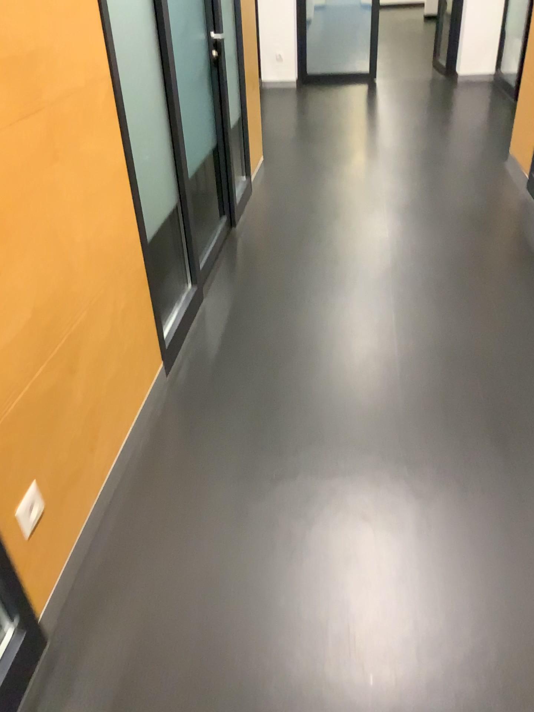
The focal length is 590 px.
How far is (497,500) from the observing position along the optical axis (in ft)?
5.58

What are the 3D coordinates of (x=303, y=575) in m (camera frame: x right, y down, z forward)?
(0.10, 0.59, 1.53)

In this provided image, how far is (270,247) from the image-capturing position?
10.8 feet

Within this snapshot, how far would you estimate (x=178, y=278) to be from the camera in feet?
8.00

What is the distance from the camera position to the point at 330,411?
206cm

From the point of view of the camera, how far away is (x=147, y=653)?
139 cm

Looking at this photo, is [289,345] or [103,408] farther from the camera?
[289,345]

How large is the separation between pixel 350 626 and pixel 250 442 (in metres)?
0.69

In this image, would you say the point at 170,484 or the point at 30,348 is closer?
the point at 30,348

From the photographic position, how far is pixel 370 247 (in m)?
3.20

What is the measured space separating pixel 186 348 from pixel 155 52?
1.11m

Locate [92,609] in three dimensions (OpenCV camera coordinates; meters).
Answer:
(-0.44, 0.66, 1.49)

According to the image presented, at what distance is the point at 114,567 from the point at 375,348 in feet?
4.26

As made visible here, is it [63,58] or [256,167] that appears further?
[256,167]

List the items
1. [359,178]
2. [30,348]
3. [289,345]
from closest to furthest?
[30,348], [289,345], [359,178]

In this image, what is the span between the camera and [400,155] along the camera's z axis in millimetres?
4457

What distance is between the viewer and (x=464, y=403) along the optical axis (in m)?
2.07

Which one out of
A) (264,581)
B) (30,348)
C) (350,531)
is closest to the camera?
(30,348)

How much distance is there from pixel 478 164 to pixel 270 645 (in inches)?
151

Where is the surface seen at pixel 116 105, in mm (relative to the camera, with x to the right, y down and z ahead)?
(-456, -742, 1809)

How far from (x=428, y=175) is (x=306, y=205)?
985 mm

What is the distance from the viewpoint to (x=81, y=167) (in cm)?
151

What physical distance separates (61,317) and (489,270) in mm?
2269
